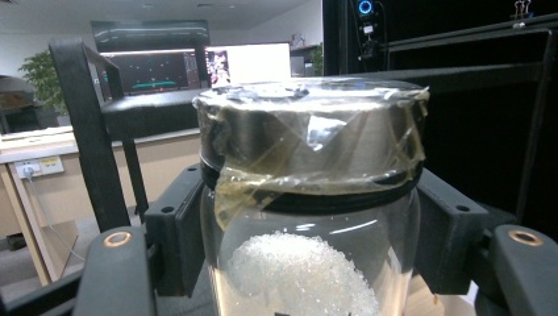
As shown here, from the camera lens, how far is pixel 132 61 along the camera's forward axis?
5.122 ft

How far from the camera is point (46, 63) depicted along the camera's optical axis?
3060mm

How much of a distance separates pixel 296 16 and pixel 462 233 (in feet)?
16.89

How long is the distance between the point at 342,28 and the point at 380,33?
169 millimetres

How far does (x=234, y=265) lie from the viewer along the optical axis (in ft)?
0.24

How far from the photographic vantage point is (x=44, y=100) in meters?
3.15

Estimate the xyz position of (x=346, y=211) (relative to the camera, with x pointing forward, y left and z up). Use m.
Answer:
(0.063, -0.015, -0.012)

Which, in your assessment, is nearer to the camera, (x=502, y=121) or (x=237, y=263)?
(x=237, y=263)

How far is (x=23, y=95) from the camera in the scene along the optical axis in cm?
433.8

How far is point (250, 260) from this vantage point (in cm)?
6.9

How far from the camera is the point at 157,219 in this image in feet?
0.23

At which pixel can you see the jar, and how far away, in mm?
(309, 217), 63 mm

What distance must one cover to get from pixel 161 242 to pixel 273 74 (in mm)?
2002

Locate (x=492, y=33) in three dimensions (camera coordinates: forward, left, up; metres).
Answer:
(0.889, -0.670, 0.392)

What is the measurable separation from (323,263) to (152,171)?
1.43 meters

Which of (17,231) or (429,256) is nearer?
(429,256)

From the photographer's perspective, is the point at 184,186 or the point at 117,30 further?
the point at 117,30

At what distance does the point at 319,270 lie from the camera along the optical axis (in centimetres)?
6.5
